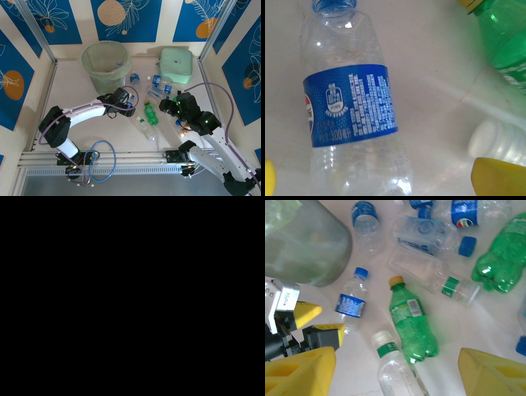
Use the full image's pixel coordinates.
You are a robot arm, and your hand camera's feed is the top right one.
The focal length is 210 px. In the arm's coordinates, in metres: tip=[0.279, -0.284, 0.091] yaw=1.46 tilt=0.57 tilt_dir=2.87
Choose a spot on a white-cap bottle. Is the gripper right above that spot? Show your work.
White-cap bottle: at (497, 142)
Spot straight below the gripper: (369, 160)
Error right in the image ≈ 0.091 m
Error up in the image ≈ 0.004 m
Image right, in the arm's axes = (cos(yaw), sin(yaw)) = (cos(1.46), sin(1.46)) = (0.111, 0.994)
Image up, in the arm's axes = (-sin(yaw), cos(yaw)) = (-0.994, 0.111)
Move = error right · image right + error up · image up = 0.091 · (0.111, 0.994) + 0.004 · (-0.994, 0.111) = (0.006, 0.091) m
Goal = tip + move = (0.279, -0.284) + (0.006, 0.091) = (0.285, -0.193) m
Length of the move = √(0.006² + 0.091²) = 0.091 m
Lined up (within 0.02 m)? 0.091 ≥ 0.02, so no
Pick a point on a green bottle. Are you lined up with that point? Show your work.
Green bottle: at (512, 34)
Spot straight below the gripper: (369, 160)
Error right in the image ≈ 0.099 m
Error up in the image ≈ 0.077 m
Image right, in the arm's axes = (cos(yaw), sin(yaw)) = (cos(1.46), sin(1.46)) = (0.111, 0.994)
Image up, in the arm's axes = (-sin(yaw), cos(yaw)) = (-0.994, 0.111)
Move = error right · image right + error up · image up = 0.099 · (0.111, 0.994) + 0.077 · (-0.994, 0.111) = (-0.066, 0.107) m
Goal = tip + move = (0.279, -0.284) + (-0.066, 0.107) = (0.213, -0.177) m
Length of the move = √((-0.066)² + 0.107²) = 0.126 m
Lined up (within 0.02 m)? 0.126 ≥ 0.02, so no
